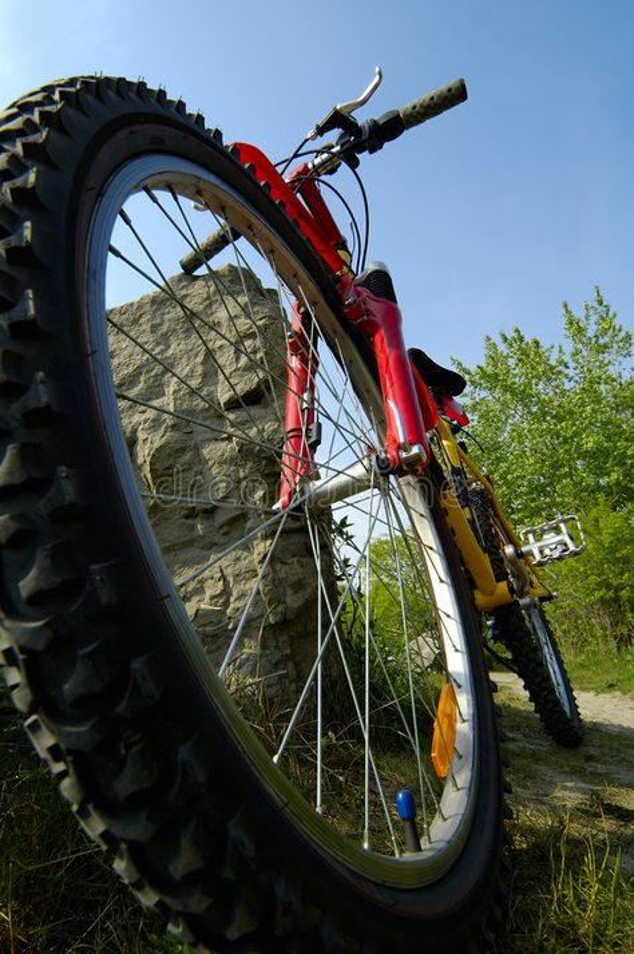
Input: What's the handlebar grip at (x=434, y=103)'s width? Round it.
Output: 0.04m
Input: Need depth of the handlebar grip at (x=434, y=103) from the camera. Round it.
Output: 1.14m
Input: Please report the distance between the lens and the brake lever at (x=347, y=111). Round it.
Output: 1.16m
